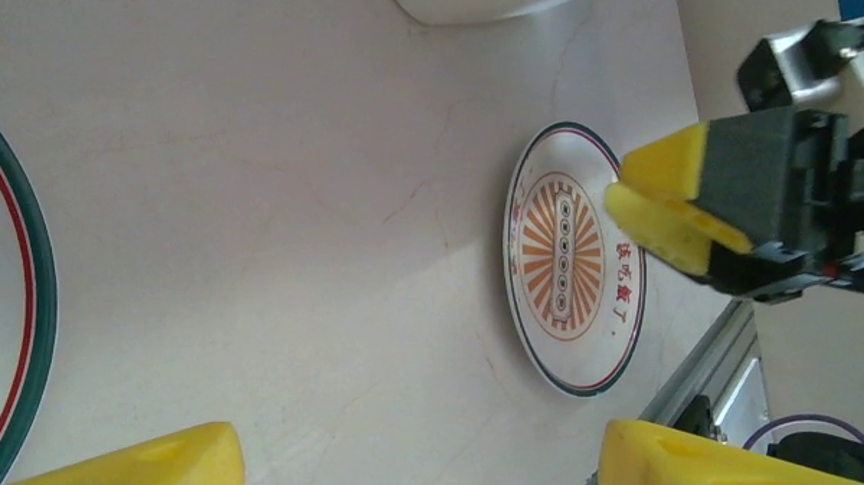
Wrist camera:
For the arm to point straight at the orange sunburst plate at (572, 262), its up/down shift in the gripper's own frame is 0.112 m down.
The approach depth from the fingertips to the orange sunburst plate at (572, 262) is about 0.277 m.
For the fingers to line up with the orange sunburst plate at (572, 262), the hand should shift 0.108 m right.
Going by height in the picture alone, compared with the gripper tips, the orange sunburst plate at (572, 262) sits higher.
